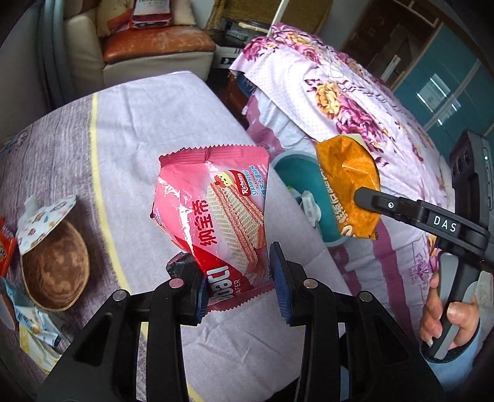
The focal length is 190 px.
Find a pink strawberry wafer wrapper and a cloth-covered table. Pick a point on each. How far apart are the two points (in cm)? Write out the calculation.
Pink strawberry wafer wrapper: at (216, 210), depth ≈ 8.8 cm
Cloth-covered table: at (148, 124), depth ≈ 27.0 cm
Gap in the image plane ≈ 19.4 cm
Depth gap = 27.0 - 8.8 = 18.2 cm
Distance = sqrt(gap in the image plane^2 + depth gap^2) = sqrt(19.4^2 + 18.2^2) = 26.6 cm
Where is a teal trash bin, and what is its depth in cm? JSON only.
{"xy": [296, 176], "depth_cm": 49.7}
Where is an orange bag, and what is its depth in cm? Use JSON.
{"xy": [349, 182], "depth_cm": 15.2}
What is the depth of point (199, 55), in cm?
81.8
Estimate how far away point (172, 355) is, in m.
0.04
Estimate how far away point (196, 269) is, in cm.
8.7
